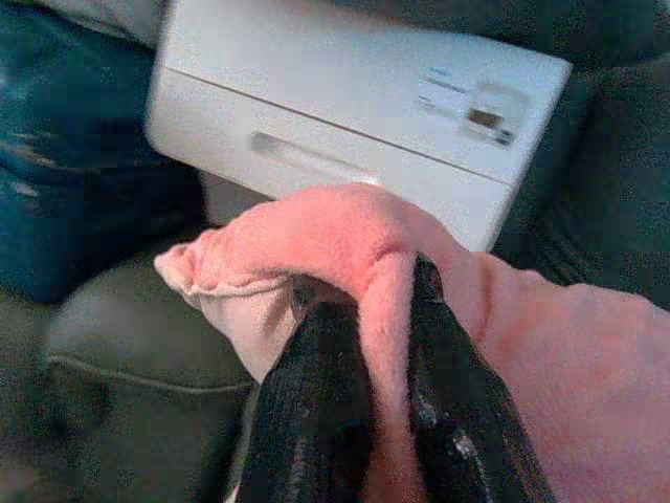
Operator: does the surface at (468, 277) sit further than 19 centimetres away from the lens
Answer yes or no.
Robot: No
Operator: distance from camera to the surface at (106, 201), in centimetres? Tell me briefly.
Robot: The surface at (106, 201) appears at a camera distance of 45.6 centimetres.
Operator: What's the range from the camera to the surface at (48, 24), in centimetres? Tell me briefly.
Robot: The z-distance from the camera to the surface at (48, 24) is 45.4 centimetres.
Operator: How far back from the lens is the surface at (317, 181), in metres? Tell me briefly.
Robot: The surface at (317, 181) is at a depth of 0.403 metres.
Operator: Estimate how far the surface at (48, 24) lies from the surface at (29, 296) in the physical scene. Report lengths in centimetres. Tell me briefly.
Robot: Measured in 3D, the distance from the surface at (29, 296) to the surface at (48, 24) is 30.0 centimetres.
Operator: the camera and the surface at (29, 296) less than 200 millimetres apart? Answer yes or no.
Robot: No
